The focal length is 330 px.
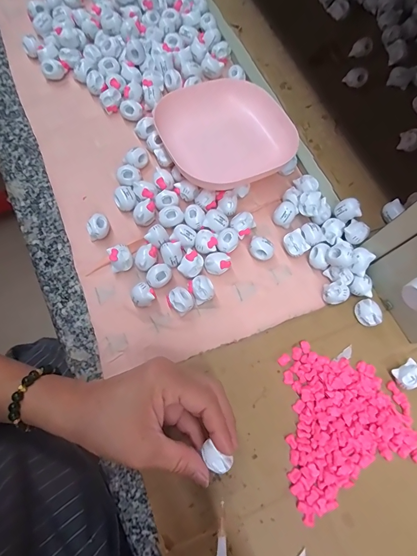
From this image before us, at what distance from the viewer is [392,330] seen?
33.3 centimetres

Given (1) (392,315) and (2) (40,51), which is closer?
(1) (392,315)

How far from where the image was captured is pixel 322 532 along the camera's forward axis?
278mm

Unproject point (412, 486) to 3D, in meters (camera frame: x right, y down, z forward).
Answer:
(0.178, 0.181, 0.292)

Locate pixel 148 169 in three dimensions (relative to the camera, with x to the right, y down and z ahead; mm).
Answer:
(-67, -122, 378)

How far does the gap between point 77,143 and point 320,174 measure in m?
0.278

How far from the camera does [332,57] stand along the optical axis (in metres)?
0.431

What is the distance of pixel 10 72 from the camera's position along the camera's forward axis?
412mm

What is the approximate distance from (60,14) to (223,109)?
0.832ft

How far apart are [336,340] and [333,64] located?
0.350m

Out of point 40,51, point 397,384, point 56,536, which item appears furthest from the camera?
point 40,51

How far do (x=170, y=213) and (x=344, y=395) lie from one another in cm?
23.7

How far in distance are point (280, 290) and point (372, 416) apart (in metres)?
0.139

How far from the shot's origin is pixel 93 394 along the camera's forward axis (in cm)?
25.3

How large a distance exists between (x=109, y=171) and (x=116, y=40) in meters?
0.166

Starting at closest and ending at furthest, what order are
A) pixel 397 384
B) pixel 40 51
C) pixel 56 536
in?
1. pixel 56 536
2. pixel 397 384
3. pixel 40 51

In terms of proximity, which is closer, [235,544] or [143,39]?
[235,544]

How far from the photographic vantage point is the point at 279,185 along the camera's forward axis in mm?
378

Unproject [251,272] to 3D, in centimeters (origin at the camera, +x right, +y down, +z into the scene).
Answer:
(4.4, -0.6, 34.6)

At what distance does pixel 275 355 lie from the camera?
12.39 inches

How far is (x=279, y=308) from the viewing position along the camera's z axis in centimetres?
33.8

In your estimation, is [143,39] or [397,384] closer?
[397,384]

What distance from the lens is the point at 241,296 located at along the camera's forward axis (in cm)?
33.9
